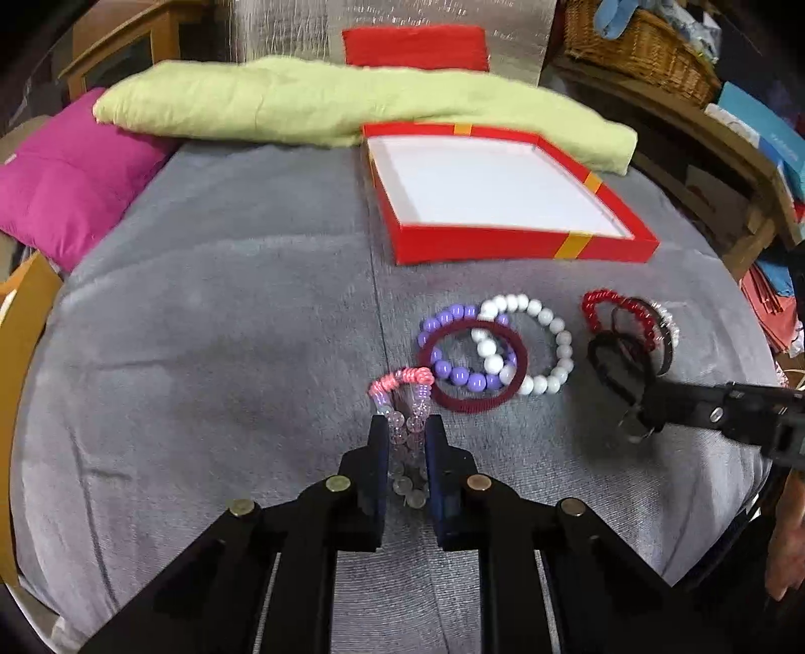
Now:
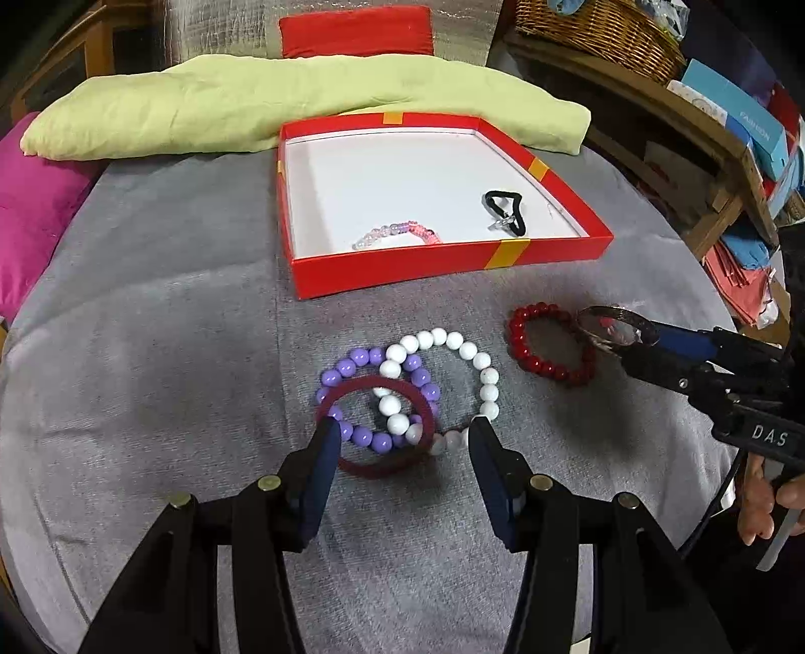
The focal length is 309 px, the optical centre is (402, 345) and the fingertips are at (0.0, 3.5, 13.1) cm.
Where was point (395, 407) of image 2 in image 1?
[492, 349]
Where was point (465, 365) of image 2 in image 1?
[542, 330]
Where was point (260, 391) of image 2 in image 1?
[359, 334]
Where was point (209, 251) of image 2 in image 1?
[295, 222]
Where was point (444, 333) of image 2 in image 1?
[526, 300]
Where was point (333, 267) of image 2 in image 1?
[430, 237]
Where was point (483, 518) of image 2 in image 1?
[561, 462]
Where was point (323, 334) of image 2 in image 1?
[421, 292]
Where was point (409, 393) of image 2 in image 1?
[507, 335]
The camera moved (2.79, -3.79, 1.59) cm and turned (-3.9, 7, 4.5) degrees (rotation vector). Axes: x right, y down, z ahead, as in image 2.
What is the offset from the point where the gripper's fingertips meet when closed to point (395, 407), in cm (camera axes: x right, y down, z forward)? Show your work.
In image 1: (492, 349)
Lens distortion: small
Corrected for the turn = (492, 349) rotated by (3.9, -7, -4.5) degrees = (452, 323)
Disparity in y = 323 − 407 = -84 px
Pixels from centre = 323 − 345 = -22 px
Depth = (focal length × move down − pixels from centre × move ahead) ÷ disparity = (309 × (-3.79) − (-22) × 1.59) ÷ (-84) = (-1171.11 − (-34.98)) ÷ (-84) = -1136.13 ÷ (-84) = 13.5 cm
Right of the camera = (x − centre x) × depth ÷ focal length = (395 − 402) × 13.5 ÷ 309 = -0.3 cm
Down from the camera = (y − centre y) × depth ÷ focal length = (407 − 345) × 13.5 ÷ 309 = 2.7 cm
From the fingertips = (right, down, depth) − fingertips = (-0.3, 2.7, 13.5) − (0.0, 3.5, 13.1) = (-0.3, -0.8, 0.4) cm
Between the fingers? maybe
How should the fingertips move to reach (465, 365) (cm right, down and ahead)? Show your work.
In image 1: (542, 330)
Lens distortion: small
Corrected for the turn = (542, 330) rotated by (3.9, -7, -4.5) degrees = (497, 301)
Disparity in y = 301 − 365 = -64 px
Pixels from centre = 301 − 345 = -44 px
Depth = (focal length × move down − pixels from centre × move ahead) ÷ disparity = (309 × (-3.79) − (-44) × 1.59) ÷ (-64) = (-1171.11 − (-69.96)) ÷ (-64) = -1101.15 ÷ (-64) = 17.2 cm
Right of the camera = (x − centre x) × depth ÷ focal length = (465 − 402) × 17.2 ÷ 309 = 3.5 cm
Down from the camera = (y − centre y) × depth ÷ focal length = (365 − 345) × 17.2 ÷ 309 = 1.1 cm
From the fingertips = (right, down, depth) − fingertips = (3.5, 1.1, 17.2) − (0.0, 3.5, 13.1) = (3.5, -2.4, 4.1) cm
Between the fingers? no
